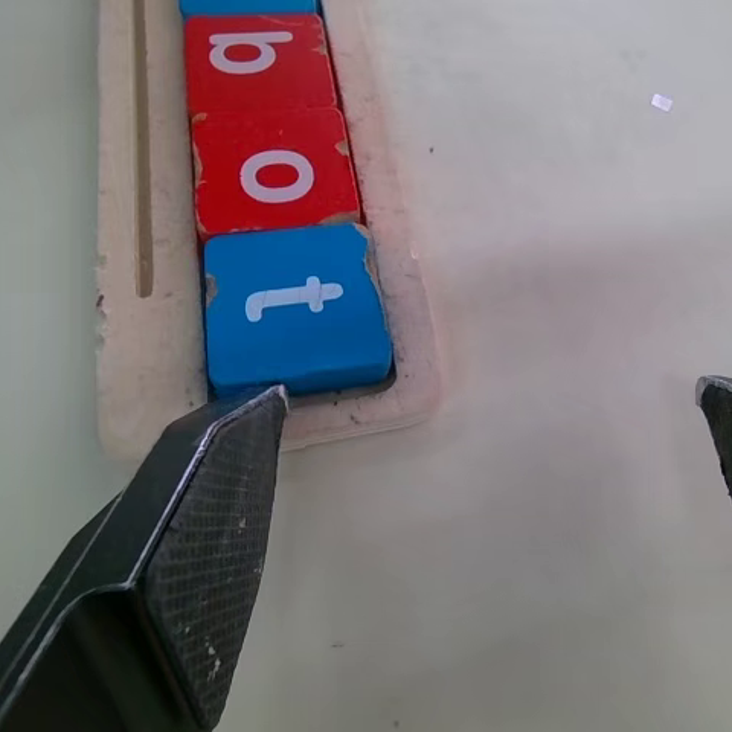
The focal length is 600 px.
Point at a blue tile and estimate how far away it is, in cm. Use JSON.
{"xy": [293, 319], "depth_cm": 10.6}
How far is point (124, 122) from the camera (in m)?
0.124
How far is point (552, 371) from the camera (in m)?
0.113
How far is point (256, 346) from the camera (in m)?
0.103
